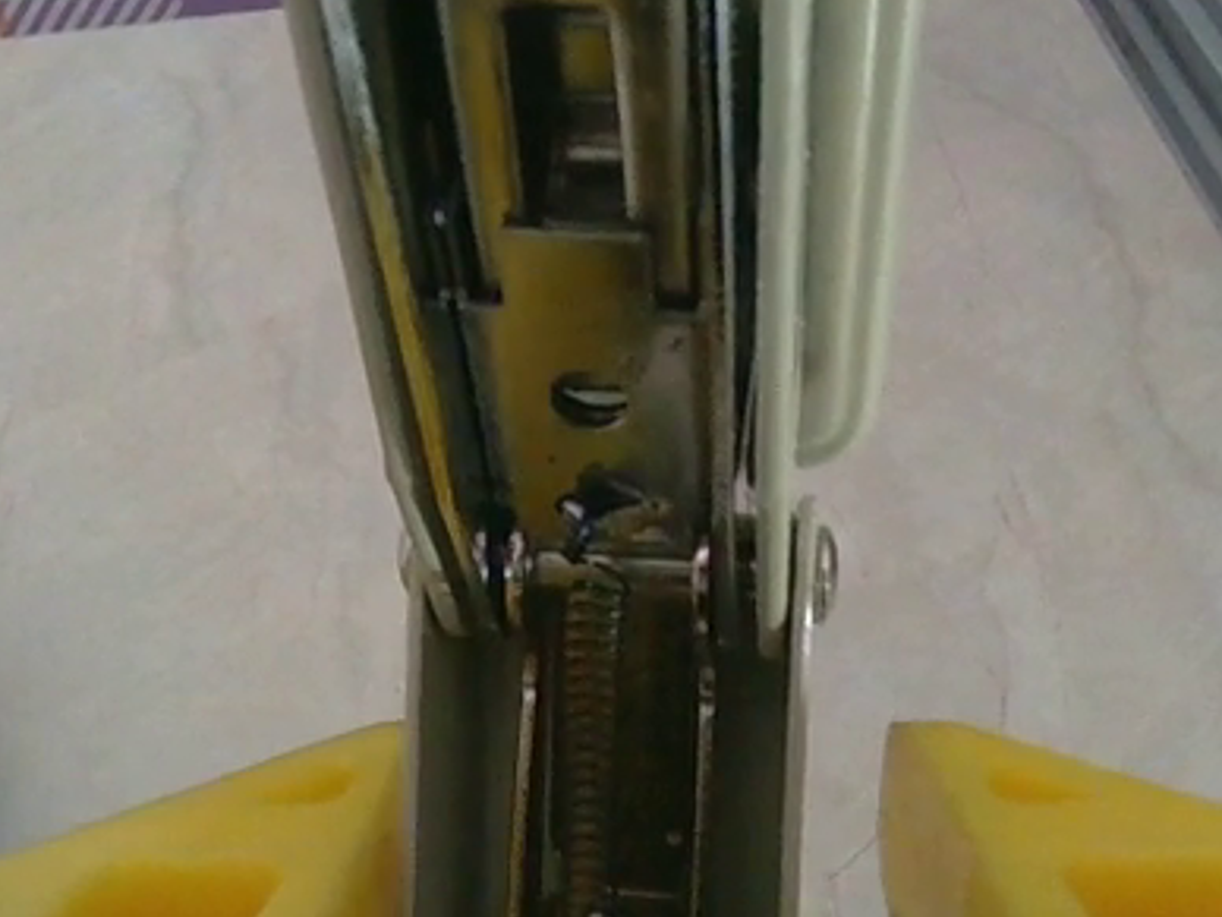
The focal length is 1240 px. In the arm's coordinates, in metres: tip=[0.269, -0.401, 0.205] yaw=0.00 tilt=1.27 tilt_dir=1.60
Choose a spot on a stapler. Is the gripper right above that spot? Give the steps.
Stapler: pixel (584, 193)
Going straight down, the gripper lands at: (666, 790)
Gap right in the picture ≈ 0.000 m
Gap up in the picture ≈ 0.012 m
Picture right, in the arm's axes = (cos(yaw), sin(yaw)) = (cos(0.00), sin(0.00)) = (1.000, 0.000)
Picture up, in the arm's axes = (-sin(yaw), cos(yaw)) = (0.000, 1.000)
Move = gap right × picture right + gap up × picture up = 0.000 × (1.000, 0.000) + 0.012 × (0.000, 1.000) = (0.000, 0.012) m
Target = tip + move = (0.269, -0.401) + (0.000, 0.012) = (0.269, -0.389) m
Length of the move = √(0.000² + 0.012²) = 0.012 m
Lined up (within 0.02 m)? 0.012 < 0.02, so yes
